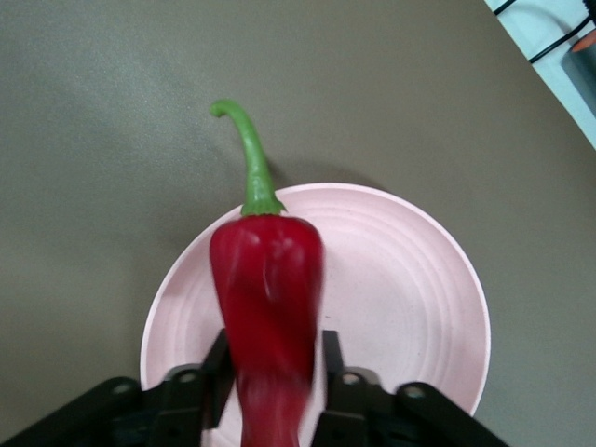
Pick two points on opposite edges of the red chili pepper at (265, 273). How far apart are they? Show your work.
Real size ≈ 3.9 cm
Edges: (212, 273), (322, 273)
Size in pixels = 322 − 212 = 110 px
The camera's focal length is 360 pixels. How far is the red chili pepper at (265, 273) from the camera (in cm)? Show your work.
Depth = focal length × real size ÷ size in pixels = 360 × 3.9 ÷ 110 = 12.8 cm
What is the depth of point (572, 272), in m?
0.250
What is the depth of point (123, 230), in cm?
20.6
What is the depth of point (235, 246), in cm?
12.2
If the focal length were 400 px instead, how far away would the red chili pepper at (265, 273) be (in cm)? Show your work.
Depth = focal length × real size ÷ size in pixels = 400 × 3.9 ÷ 110 = 14.2 cm
